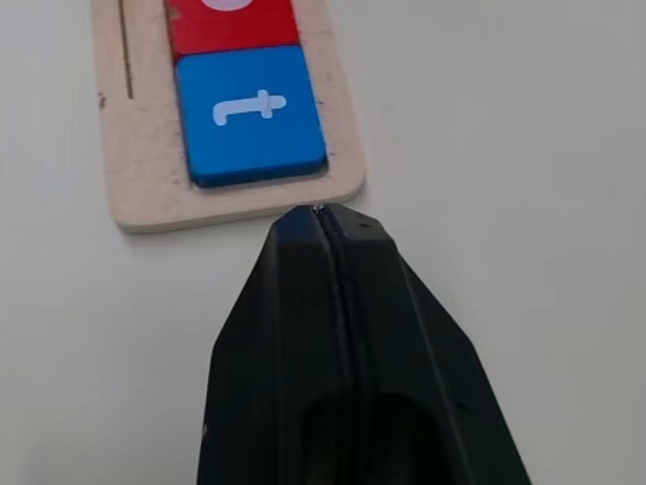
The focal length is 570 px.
The width of the blue block located at (248, 107) is 3.3 cm.
Seen from the camera, the pale wooden tray lies at a depth of 13.4 cm.
